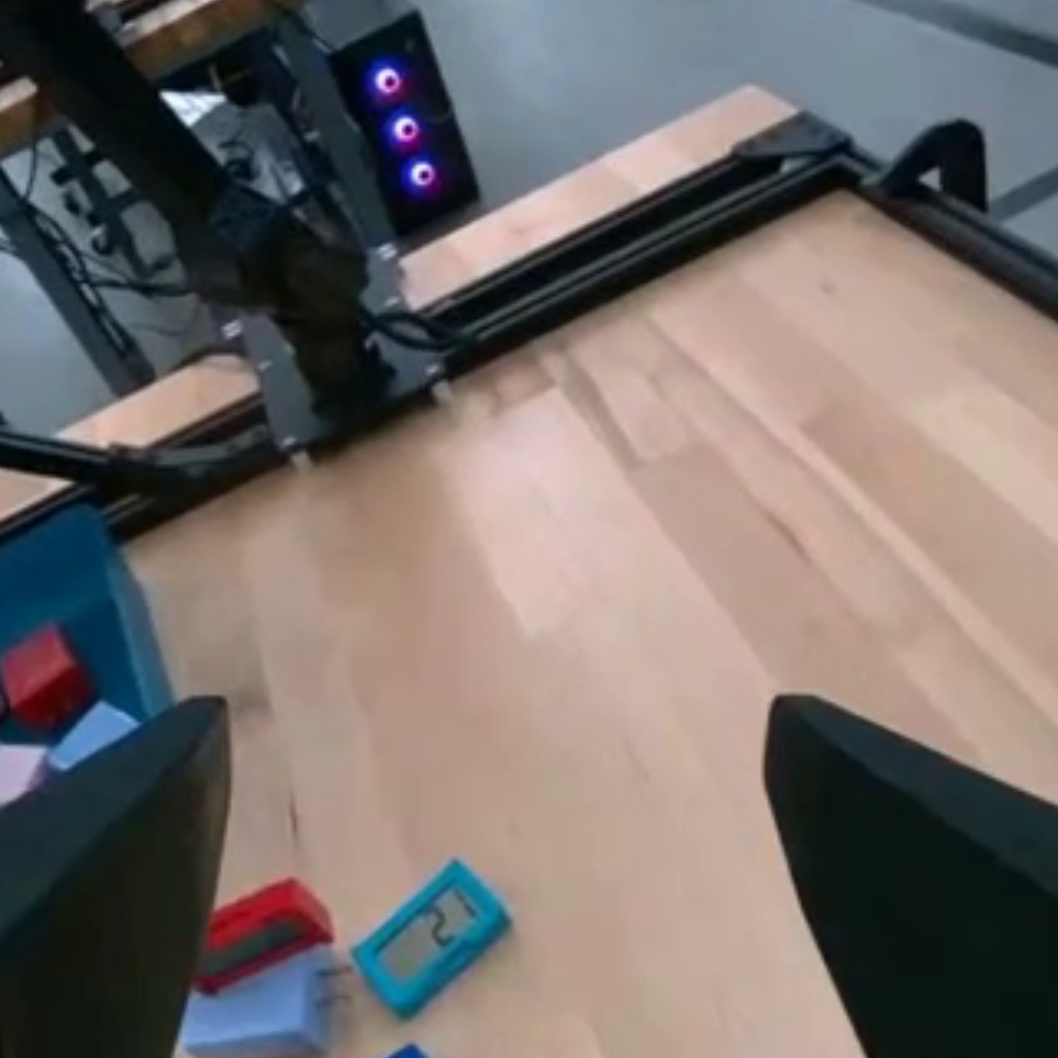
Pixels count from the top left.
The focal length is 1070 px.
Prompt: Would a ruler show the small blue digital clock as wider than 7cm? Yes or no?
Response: no

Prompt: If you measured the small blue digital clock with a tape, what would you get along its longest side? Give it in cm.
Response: ~6.4cm

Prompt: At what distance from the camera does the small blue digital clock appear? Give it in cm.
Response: ~46.1cm

